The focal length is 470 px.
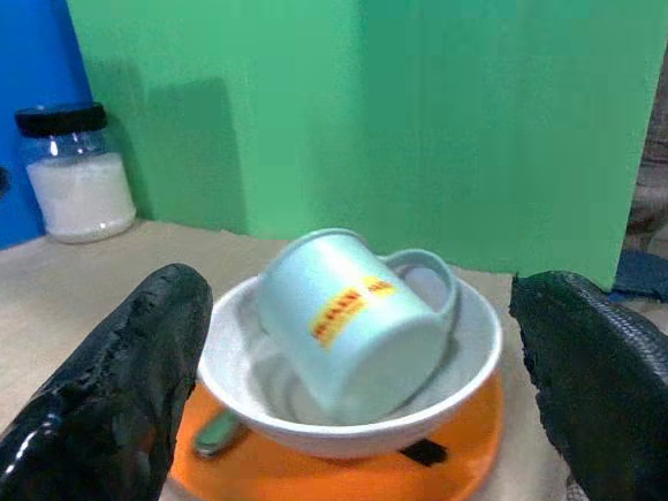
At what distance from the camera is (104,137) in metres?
0.564

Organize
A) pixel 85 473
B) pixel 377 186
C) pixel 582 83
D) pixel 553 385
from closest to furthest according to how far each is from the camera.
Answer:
1. pixel 85 473
2. pixel 553 385
3. pixel 582 83
4. pixel 377 186

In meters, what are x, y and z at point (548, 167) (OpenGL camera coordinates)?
(0.173, 0.067, -0.376)

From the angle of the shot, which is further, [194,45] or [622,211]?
[194,45]

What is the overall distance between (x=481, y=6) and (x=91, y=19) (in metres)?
0.455

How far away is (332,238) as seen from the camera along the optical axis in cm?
25.8

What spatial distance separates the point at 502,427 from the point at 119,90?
0.563 m

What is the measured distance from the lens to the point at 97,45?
0.563 meters

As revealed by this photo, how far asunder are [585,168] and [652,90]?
66 millimetres

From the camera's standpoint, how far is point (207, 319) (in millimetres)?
100

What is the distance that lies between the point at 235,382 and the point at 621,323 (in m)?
0.198

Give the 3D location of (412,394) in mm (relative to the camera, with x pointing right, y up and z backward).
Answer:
(41, -75, -242)

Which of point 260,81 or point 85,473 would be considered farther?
point 260,81

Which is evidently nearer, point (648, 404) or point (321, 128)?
point (648, 404)

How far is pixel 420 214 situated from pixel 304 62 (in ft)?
0.598

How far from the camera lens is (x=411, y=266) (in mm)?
303

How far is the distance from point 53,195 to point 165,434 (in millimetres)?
571

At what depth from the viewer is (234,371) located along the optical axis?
0.244 meters

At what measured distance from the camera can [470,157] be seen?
0.403 m

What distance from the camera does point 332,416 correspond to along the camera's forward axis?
226 millimetres

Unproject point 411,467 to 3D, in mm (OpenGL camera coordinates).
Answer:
(39, -110, -234)

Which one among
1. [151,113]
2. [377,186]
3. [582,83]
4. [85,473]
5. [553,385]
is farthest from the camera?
[151,113]

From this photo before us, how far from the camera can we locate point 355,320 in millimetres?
217
